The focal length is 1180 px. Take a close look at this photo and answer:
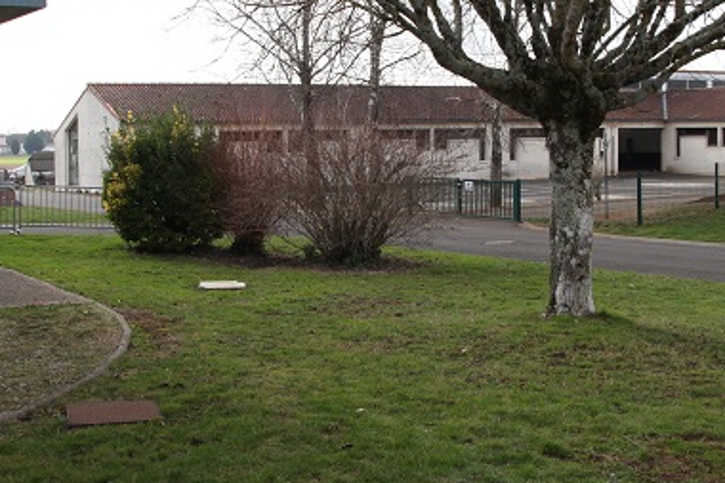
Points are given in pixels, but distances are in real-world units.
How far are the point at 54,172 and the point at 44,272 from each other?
4906 centimetres

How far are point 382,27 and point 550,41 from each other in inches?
70.3

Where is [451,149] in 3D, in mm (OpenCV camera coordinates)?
(1547, -1596, 20350)

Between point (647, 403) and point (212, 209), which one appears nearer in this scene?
point (647, 403)

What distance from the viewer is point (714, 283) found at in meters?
15.8

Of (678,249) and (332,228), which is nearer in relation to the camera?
(332,228)

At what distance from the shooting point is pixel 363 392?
327 inches

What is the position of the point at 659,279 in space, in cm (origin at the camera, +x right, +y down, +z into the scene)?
(409, 52, 1614)

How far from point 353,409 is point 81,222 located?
67.7 ft

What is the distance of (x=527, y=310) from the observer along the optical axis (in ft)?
40.2

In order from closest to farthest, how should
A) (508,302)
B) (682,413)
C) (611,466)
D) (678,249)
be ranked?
(611,466) < (682,413) < (508,302) < (678,249)

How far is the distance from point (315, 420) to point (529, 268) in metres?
10.8

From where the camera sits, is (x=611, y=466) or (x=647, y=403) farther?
(x=647, y=403)

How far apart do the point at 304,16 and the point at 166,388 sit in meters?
4.55

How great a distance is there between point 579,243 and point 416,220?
7.15 metres

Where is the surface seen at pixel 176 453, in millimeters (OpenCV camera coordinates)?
(-1031, 1174, 6636)

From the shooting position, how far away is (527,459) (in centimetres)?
666

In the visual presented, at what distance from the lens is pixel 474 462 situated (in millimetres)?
6541

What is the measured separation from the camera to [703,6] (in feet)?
33.8

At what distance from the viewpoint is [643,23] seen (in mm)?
10725

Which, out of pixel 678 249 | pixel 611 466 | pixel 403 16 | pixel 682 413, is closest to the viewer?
pixel 611 466

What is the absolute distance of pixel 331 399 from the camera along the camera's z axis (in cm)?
800

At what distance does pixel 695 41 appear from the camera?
34.7 feet
